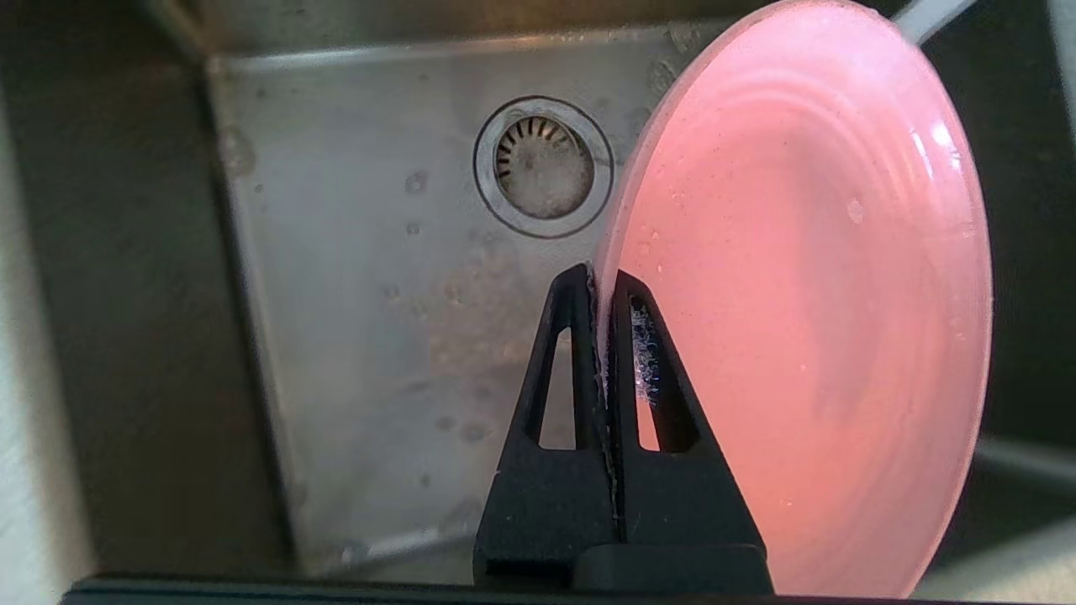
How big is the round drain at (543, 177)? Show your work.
Actual size ≈ 10.9 cm
Endpoints: (543, 97), (543, 237)
Size in the image = 237 - 97 = 140 px
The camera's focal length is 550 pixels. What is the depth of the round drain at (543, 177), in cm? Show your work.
Distance = focal length · actual size / size in the image = 550 · 10.9 / 140 = 42.8 cm
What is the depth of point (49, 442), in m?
0.17
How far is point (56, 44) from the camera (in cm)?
20.3
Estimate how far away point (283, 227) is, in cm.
37.8
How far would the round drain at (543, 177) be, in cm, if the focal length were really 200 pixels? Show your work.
Distance = focal length · actual size / size in the image = 200 · 10.9 / 140 = 15.6 cm
